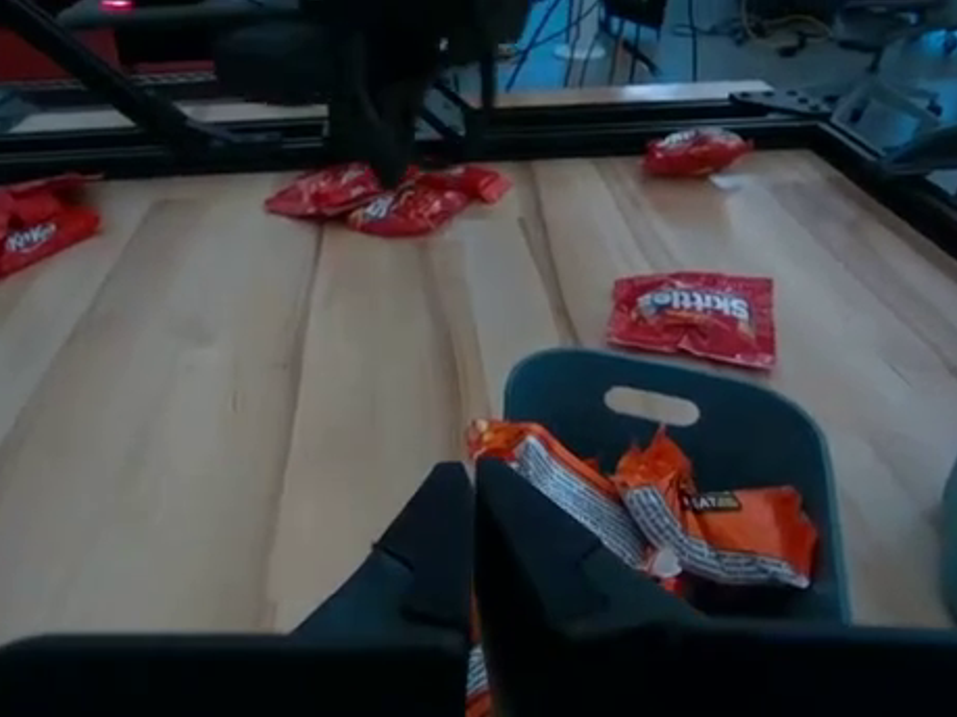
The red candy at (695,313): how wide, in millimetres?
About 79 millimetres.
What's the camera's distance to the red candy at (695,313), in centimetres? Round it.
About 35 centimetres.
